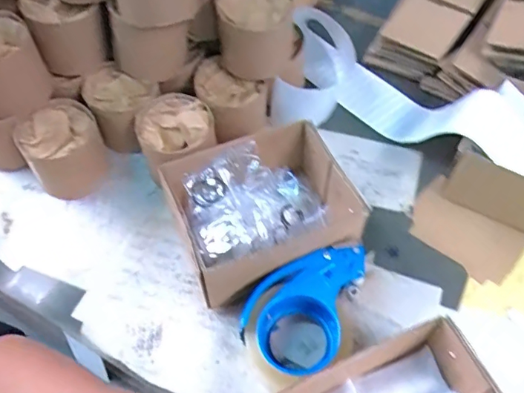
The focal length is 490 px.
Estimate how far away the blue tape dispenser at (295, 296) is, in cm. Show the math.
Edges: (303, 256), (302, 376)
Real size ≈ 12.5 cm
Size in the image = √((303 - 302)² + (376 - 256)²) = 120 px
Depth = focal length · real size / size in the image = 490 · 12.5 / 120 = 51.0 cm
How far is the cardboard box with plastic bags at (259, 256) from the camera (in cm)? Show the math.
Edges: (183, 239), (347, 176)
Real size ≈ 20.1 cm
Size in the image = √((347 - 183)² + (239 - 176)²) = 176 px
Depth = focal length · real size / size in the image = 490 · 20.1 / 176 = 56.0 cm
